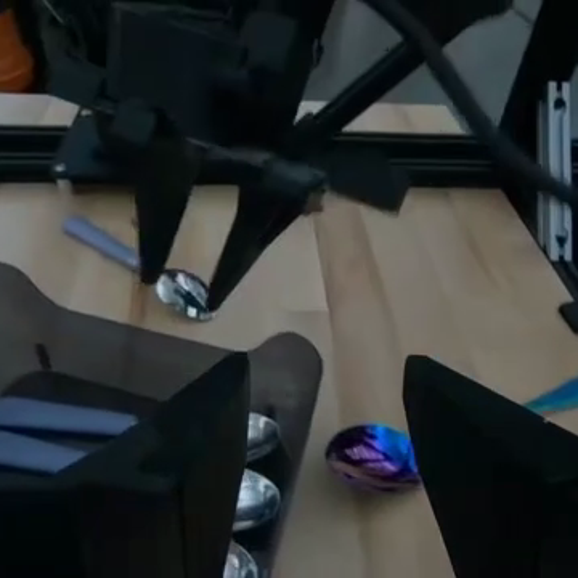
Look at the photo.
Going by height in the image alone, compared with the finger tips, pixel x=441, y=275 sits higher.
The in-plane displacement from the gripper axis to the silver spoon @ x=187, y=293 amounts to 8 centimetres to the left and 7 centimetres down.
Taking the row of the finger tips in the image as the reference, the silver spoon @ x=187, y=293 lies above it.
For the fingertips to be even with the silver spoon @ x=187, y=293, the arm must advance 25 centimetres.
